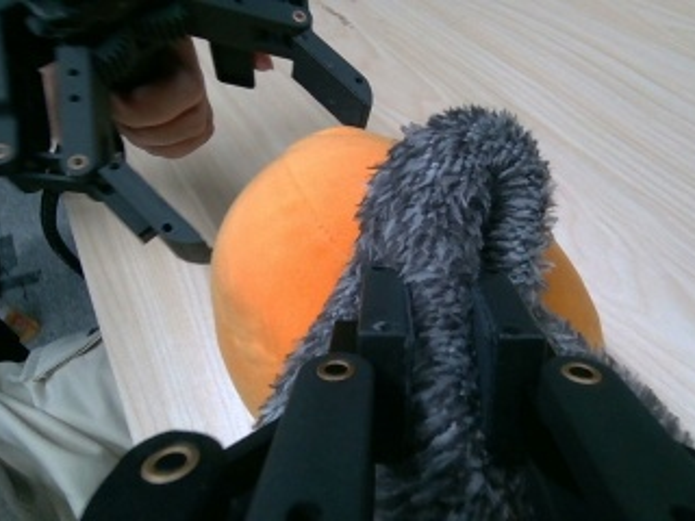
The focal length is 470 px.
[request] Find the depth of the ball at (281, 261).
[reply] 12.8 cm.
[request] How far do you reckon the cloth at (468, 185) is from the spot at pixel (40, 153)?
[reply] 13.9 cm.
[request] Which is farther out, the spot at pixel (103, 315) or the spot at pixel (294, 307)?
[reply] The spot at pixel (103, 315).
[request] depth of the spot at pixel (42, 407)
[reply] 36.6 cm.
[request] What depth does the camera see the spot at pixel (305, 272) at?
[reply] 12.4 cm.
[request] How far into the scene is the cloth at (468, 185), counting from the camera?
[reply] 9.6 cm.
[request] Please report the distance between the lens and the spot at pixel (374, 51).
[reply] 37.1 cm.
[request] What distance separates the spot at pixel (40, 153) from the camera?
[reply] 15.8 cm.
